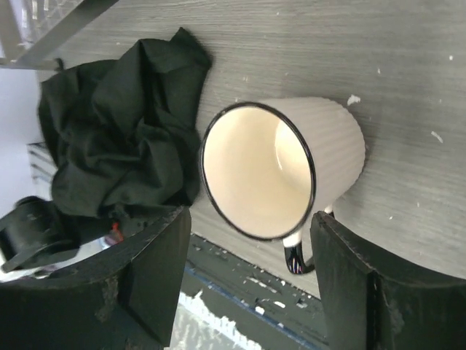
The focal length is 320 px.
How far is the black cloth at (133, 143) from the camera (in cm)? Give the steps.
True size ≈ 17.2 cm
Opposite edges: (119, 58), (145, 217)
Apparent size = √((145 − 119)² + (217 − 58)²) = 161 px
Distance from the camera = focal length × true size ÷ apparent size = 320 × 17.2 ÷ 161 = 34.2 cm
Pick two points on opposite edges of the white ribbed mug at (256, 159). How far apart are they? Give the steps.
True size ≈ 9.5 cm
Opposite edges: (205, 134), (336, 198)
Apparent size = √((336 − 205)² + (198 − 134)²) = 146 px
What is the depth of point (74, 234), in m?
0.434
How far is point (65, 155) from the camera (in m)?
0.383
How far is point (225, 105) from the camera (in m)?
0.319
